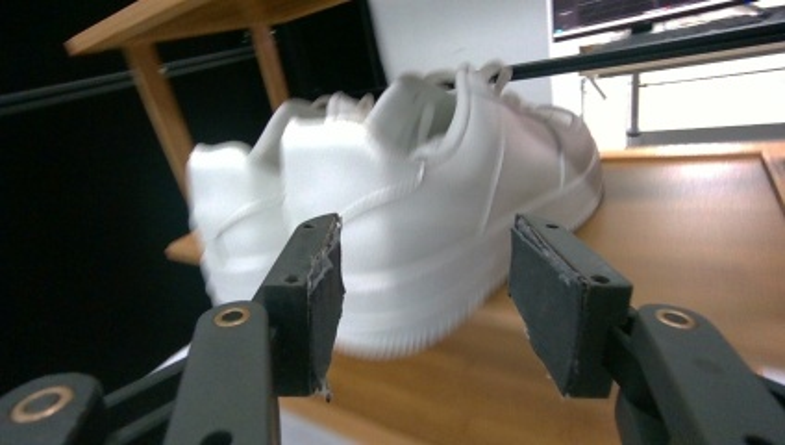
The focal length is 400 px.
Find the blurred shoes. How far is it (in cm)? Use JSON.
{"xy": [436, 186], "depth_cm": 18.0}
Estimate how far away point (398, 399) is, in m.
0.392
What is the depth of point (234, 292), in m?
0.219
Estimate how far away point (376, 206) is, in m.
0.174
